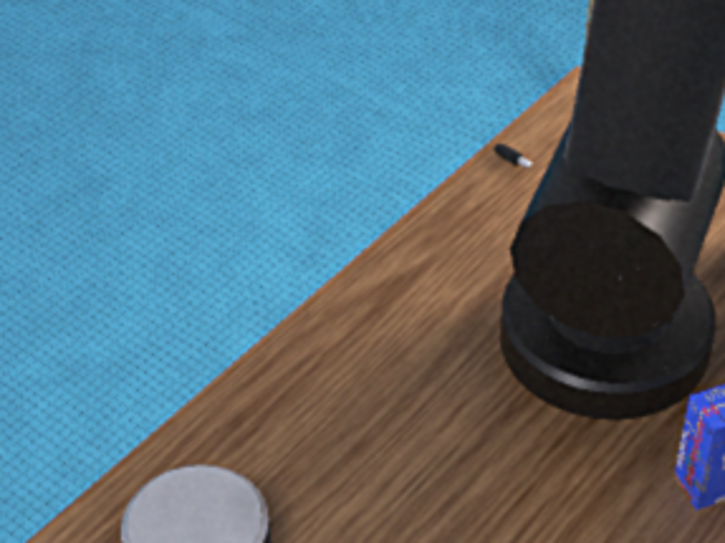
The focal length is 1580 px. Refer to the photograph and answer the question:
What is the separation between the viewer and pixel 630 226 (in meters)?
0.903

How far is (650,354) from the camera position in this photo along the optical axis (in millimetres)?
1007

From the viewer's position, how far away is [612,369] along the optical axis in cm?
99.8

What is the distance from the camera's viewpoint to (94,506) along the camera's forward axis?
3.198ft

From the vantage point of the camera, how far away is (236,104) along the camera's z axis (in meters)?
2.442

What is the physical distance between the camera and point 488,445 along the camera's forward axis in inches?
39.43
